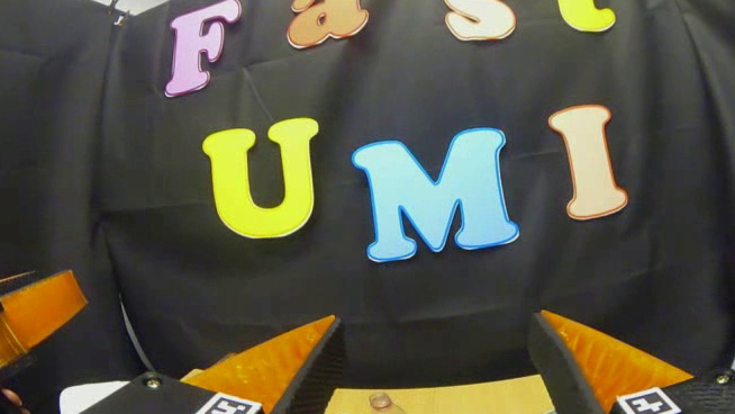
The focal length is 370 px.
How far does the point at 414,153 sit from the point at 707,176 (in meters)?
0.812

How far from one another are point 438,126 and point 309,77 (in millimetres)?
383

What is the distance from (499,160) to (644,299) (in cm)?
56.7

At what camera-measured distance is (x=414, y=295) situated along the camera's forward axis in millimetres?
852

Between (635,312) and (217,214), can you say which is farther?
(217,214)

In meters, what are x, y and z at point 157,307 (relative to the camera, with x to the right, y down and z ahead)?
(-0.676, 0.373, 0.974)

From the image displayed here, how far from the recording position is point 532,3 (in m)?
0.831

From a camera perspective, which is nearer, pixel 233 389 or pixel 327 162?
pixel 233 389

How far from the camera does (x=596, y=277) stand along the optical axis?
0.738 metres

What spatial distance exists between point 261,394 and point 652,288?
965mm

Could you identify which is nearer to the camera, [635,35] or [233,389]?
[233,389]

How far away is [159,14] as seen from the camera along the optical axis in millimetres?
988

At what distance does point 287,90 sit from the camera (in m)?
0.929

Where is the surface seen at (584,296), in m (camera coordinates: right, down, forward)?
(0.507, 0.263, 0.742)

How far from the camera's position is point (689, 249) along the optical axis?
66.0 centimetres

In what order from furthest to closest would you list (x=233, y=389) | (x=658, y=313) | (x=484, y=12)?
(x=484, y=12) → (x=658, y=313) → (x=233, y=389)

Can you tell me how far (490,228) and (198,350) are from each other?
972mm

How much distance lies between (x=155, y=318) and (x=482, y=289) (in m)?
0.991

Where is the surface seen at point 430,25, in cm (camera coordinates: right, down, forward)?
(15.9, -56.7, 88.1)

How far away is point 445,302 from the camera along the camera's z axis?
2.735 ft

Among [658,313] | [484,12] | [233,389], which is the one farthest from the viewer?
[484,12]

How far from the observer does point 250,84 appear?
95.0 centimetres

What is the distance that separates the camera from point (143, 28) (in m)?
0.989
